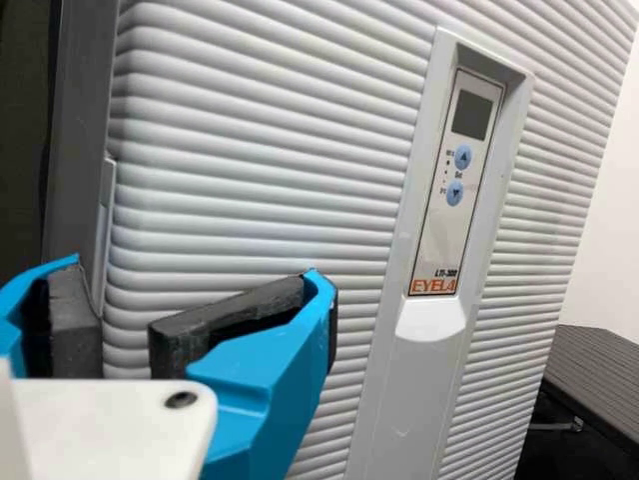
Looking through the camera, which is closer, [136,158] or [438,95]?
[136,158]

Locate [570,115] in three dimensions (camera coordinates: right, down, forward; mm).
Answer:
(154, -73, 274)

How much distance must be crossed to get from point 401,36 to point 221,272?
4.85 inches

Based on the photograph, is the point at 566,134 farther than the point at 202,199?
Yes

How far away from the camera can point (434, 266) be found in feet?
0.782

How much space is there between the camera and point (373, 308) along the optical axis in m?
0.218

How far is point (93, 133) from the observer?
0.169 metres

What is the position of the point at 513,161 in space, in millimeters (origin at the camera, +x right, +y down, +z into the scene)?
(109, -42, 249)

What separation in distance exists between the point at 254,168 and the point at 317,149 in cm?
2.8

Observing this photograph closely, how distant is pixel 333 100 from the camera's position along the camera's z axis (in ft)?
0.589

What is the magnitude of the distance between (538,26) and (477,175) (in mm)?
83

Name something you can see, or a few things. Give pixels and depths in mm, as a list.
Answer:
- narrow grip strip (106, 235): 158 mm
- control panel (458, 180): 233 mm

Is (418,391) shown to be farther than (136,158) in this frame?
Yes

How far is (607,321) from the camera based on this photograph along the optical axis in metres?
0.640

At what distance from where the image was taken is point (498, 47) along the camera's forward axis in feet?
0.732

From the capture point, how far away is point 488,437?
0.310 metres

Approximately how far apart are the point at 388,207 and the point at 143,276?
11.1cm

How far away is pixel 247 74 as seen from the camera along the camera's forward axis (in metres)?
0.159
